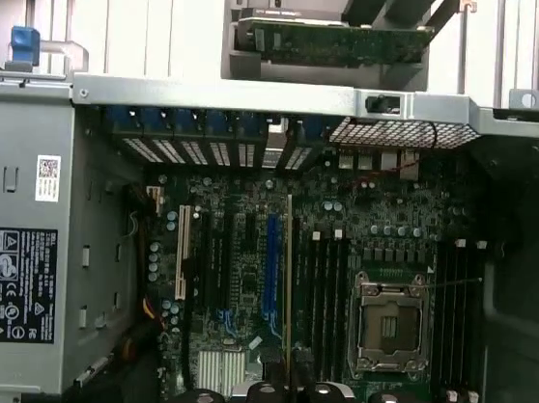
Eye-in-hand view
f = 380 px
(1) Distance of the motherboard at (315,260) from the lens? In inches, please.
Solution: 14.2 inches
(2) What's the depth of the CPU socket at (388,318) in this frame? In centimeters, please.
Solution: 36.1 centimeters
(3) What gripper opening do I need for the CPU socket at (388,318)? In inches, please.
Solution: 3.0 inches
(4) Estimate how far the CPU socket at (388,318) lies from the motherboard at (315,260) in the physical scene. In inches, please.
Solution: 3.5 inches
